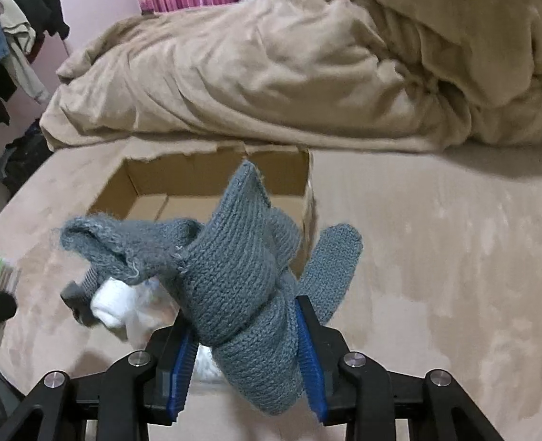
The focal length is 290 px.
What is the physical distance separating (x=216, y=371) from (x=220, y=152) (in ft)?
0.768

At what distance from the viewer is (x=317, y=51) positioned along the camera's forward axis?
0.353 meters

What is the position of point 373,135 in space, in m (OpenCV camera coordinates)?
(0.155, -0.128, 0.412)

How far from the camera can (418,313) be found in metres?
0.236

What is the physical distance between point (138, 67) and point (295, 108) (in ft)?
1.079

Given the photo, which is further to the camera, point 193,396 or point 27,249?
point 27,249

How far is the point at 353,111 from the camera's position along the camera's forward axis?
389mm

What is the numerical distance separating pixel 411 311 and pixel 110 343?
296mm

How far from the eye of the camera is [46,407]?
0.044 metres

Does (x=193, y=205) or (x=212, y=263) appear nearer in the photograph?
(x=212, y=263)

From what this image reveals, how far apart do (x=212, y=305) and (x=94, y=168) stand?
21.05 inches

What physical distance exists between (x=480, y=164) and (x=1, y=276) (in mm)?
578

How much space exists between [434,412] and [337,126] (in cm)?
40.8

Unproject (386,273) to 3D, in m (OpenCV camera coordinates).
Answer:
(0.115, 0.052, 0.272)

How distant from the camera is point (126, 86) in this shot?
1.580 feet

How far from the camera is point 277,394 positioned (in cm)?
9.8

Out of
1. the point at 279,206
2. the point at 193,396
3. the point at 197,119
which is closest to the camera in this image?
the point at 193,396

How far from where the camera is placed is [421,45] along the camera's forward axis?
330 mm

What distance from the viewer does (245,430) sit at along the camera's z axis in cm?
19.2

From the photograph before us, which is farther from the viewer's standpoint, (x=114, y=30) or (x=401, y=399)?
(x=114, y=30)

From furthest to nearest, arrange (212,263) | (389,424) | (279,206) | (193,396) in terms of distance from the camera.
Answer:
(279,206) > (193,396) > (212,263) > (389,424)

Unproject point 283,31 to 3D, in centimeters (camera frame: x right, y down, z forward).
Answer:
(2.5, -28.9, 38.3)

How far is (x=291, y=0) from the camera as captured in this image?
0.502 meters
